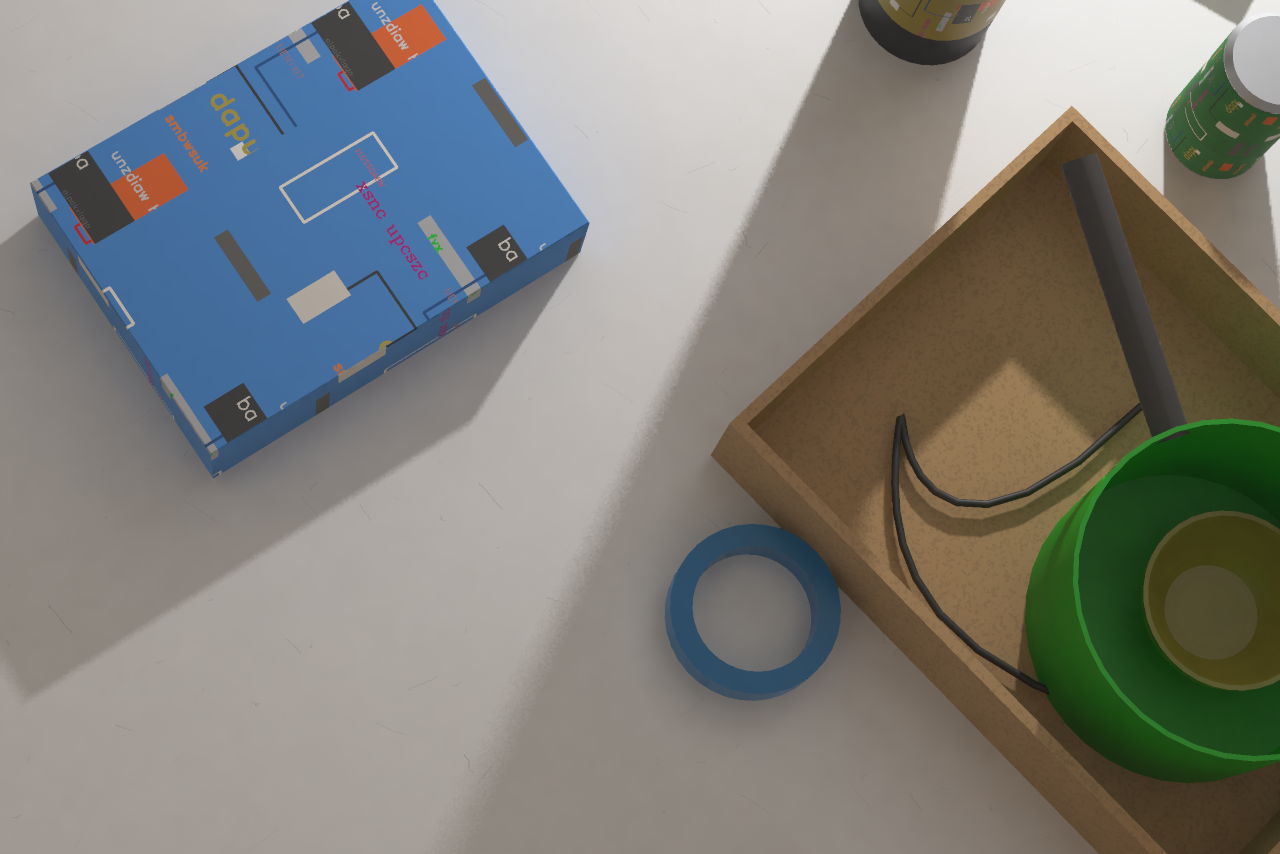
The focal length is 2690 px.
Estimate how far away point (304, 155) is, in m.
1.600
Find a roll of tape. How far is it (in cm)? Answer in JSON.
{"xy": [789, 558], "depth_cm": 161.0}
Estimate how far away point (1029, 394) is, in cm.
167.6
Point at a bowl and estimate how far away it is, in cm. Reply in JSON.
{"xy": [1217, 600], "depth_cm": 164.8}
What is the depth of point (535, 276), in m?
1.649
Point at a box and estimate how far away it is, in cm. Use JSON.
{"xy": [309, 221], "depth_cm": 159.0}
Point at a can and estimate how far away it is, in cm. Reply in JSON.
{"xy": [1230, 103], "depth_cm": 163.5}
